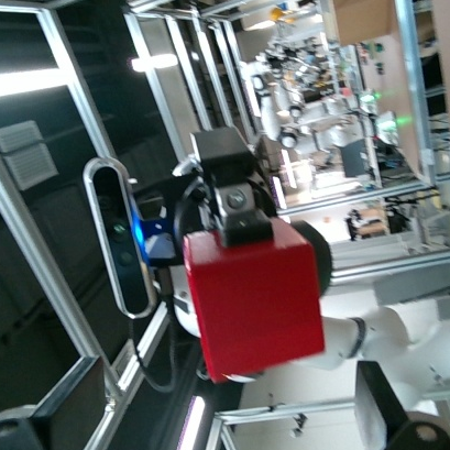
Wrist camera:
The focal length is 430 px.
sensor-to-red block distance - 0.17 m
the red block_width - 0.05 m
